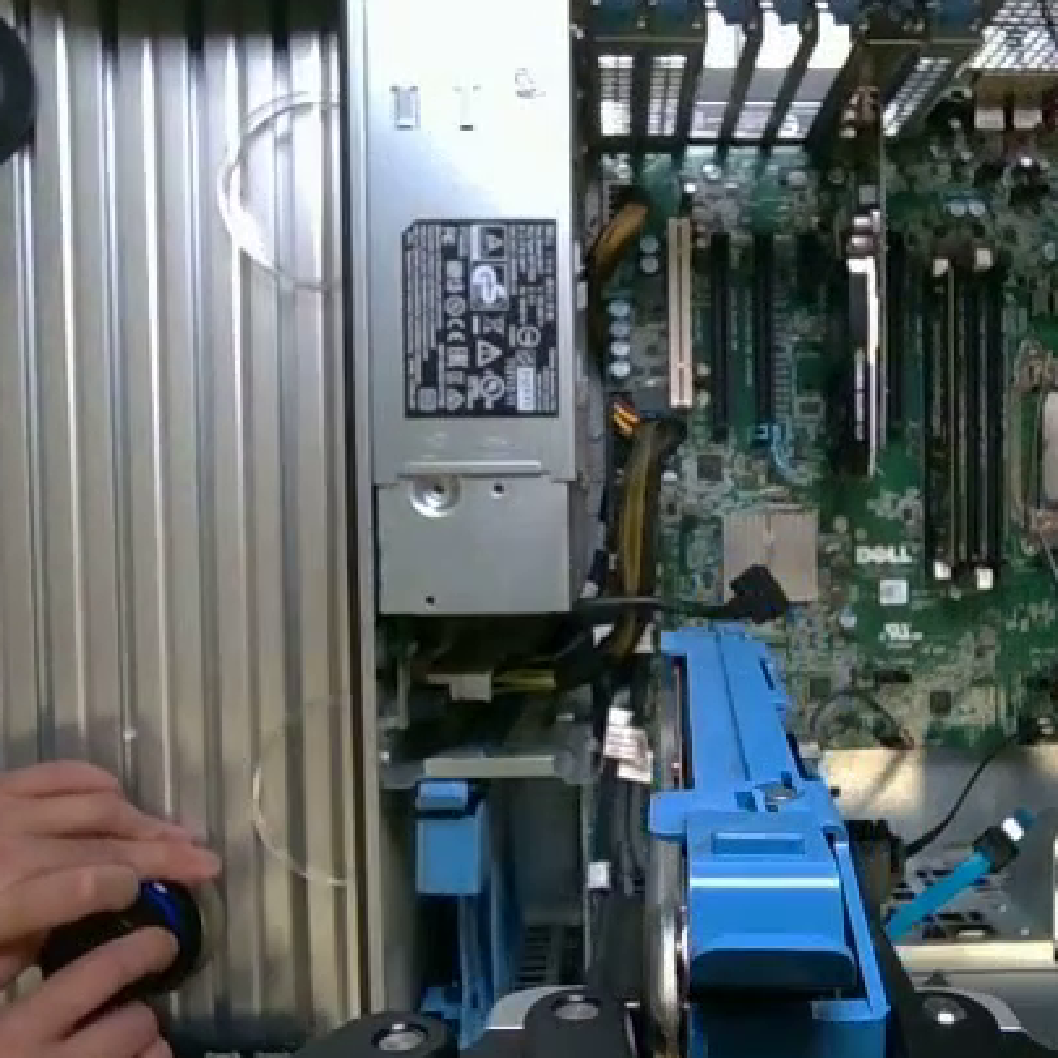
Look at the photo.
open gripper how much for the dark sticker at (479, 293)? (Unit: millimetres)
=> 50 millimetres
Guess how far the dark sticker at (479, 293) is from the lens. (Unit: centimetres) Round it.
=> The dark sticker at (479, 293) sits about 33 centimetres away.
